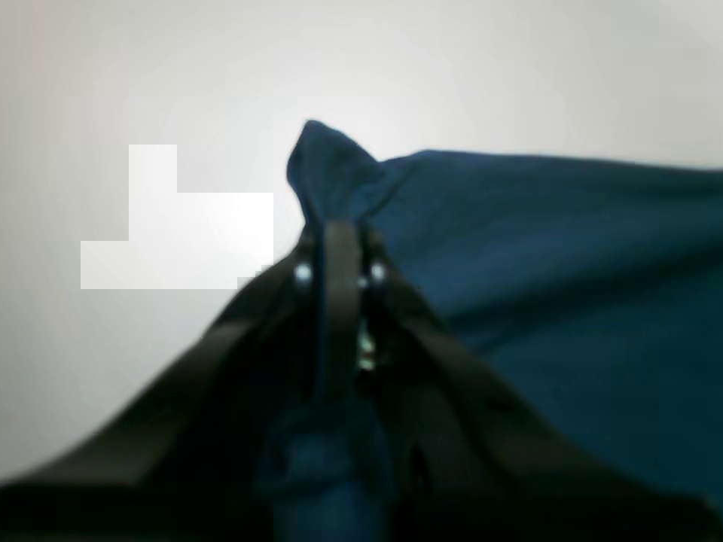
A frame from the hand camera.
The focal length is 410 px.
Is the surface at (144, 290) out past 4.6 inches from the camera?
Yes
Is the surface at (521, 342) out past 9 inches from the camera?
No
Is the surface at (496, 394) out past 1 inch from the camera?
Yes
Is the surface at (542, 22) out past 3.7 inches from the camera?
Yes
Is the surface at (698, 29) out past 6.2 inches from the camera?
Yes
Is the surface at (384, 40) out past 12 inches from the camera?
No
